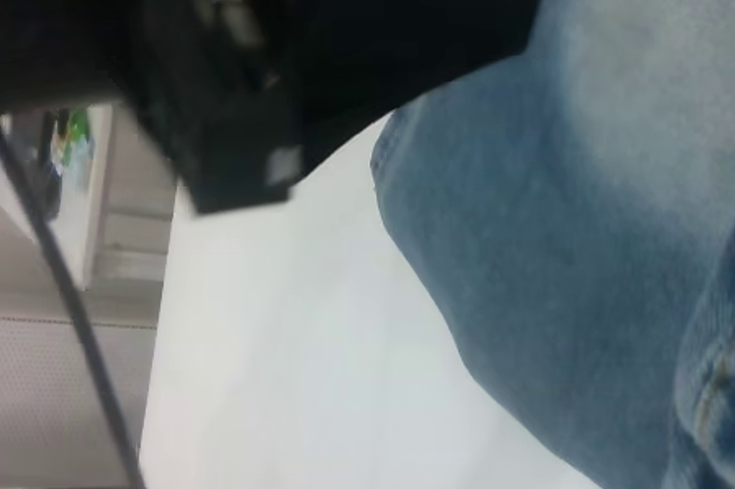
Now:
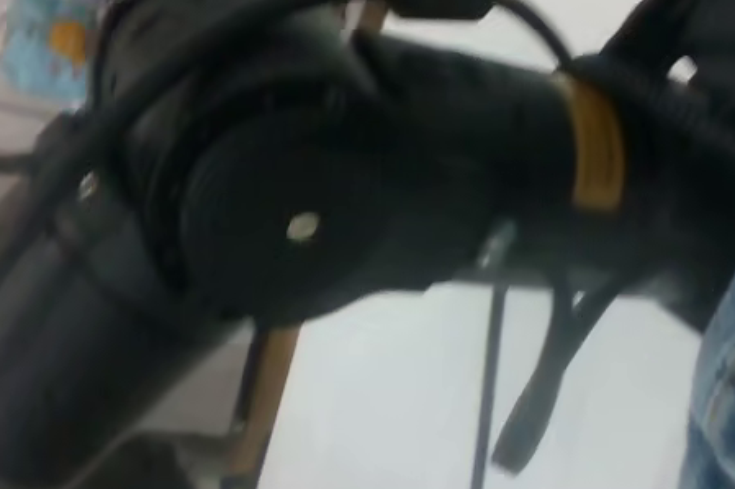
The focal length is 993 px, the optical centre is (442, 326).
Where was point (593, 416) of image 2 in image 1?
[378, 380]
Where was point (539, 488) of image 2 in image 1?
[344, 456]
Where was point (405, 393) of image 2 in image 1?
[240, 391]
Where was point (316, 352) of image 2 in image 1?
[170, 367]
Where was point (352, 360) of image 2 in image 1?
[198, 369]
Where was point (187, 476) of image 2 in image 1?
out of view
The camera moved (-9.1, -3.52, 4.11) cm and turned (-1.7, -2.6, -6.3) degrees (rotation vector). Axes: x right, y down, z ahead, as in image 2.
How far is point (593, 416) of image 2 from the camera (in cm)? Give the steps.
Same point in image 1: (378, 380)
Lens distortion: small
With the camera's turn undone = (378, 380) rotated by (1.7, 2.6, 6.3) degrees = (419, 346)
Disparity in x = 419 - 593 = -174 px
Pixels from centre = 419 - 442 = -23 px
Depth = (focal length × move right - pixels from centre × move ahead) / disparity = (993 × (-9.1) - (-23) × 4.11) / (-174) = (-9036.3 - (-94.53)) / (-174) = -8941.77 / (-174) = 51.4 cm
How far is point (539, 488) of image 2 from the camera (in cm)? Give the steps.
Same point in image 1: (344, 456)
Lens distortion: small
With the camera's turn undone = (344, 456) rotated by (1.7, 2.6, 6.3) degrees = (378, 417)
Disparity in x = 378 - 539 = -161 px
Pixels from centre = 378 - 442 = -64 px
Depth = (focal length × move right - pixels from centre × move ahead) / disparity = (993 × (-9.1) - (-64) × 4.11) / (-161) = (-9036.3 - (-263.04)) / (-161) = -8773.26 / (-161) = 54.5 cm
